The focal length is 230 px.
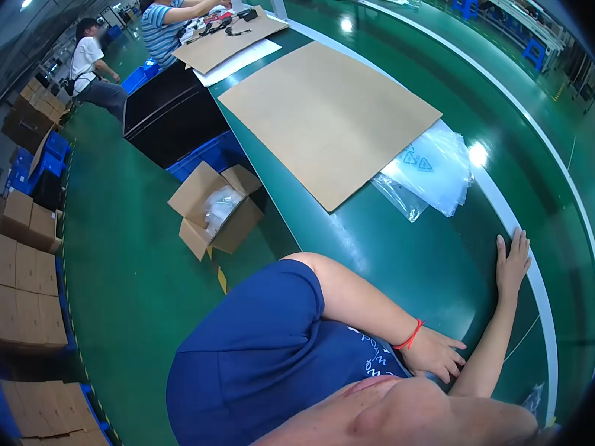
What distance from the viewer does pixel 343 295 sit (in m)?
0.306

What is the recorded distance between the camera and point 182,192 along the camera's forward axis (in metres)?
0.976

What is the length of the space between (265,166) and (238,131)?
140mm

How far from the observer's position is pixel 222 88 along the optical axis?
1.920ft

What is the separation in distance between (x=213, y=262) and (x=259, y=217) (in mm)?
379

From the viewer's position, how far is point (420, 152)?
1.371ft

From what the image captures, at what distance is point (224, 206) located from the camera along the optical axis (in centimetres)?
117.1

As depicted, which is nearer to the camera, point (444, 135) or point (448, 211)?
point (448, 211)

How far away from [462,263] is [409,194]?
6.82 inches

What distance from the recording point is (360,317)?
297 mm

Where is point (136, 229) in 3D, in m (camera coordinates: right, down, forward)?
(-1.104, 0.051, 1.294)

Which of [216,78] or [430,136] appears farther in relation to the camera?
[216,78]

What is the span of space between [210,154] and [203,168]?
0.199 meters

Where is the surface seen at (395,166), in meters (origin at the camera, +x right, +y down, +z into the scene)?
(0.199, -0.112, 0.421)

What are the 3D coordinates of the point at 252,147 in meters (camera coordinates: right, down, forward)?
(-0.100, -0.171, 0.492)

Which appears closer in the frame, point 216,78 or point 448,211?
point 448,211

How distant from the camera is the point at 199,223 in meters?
1.136

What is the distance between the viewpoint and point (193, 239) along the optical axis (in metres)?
0.991

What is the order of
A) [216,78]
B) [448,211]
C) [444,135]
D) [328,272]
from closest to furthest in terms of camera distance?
1. [328,272]
2. [448,211]
3. [444,135]
4. [216,78]

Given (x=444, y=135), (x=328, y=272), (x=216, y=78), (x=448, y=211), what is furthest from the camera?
(x=216, y=78)

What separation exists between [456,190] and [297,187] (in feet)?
1.096

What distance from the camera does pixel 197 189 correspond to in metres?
1.018

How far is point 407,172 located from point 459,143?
0.580ft
